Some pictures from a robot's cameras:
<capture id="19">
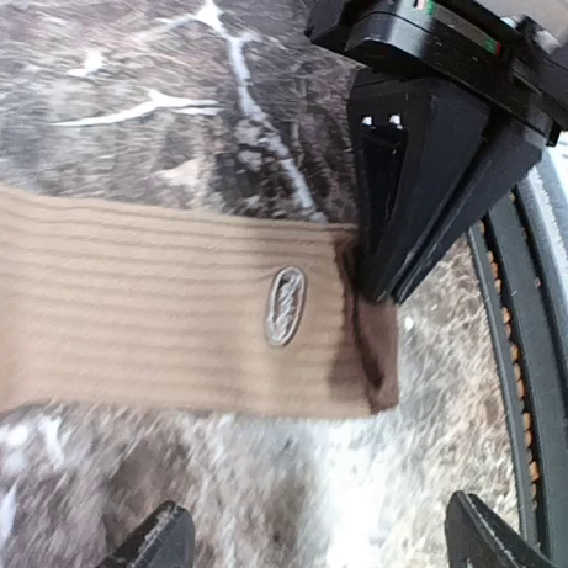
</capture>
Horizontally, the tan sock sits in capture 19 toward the left.
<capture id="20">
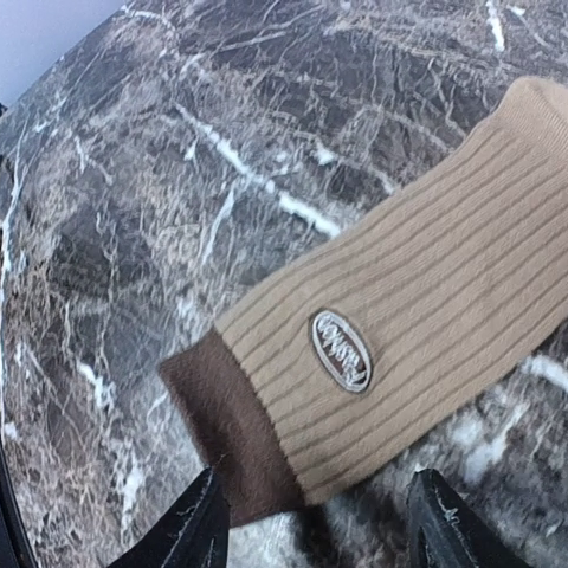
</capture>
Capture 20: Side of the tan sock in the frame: right.
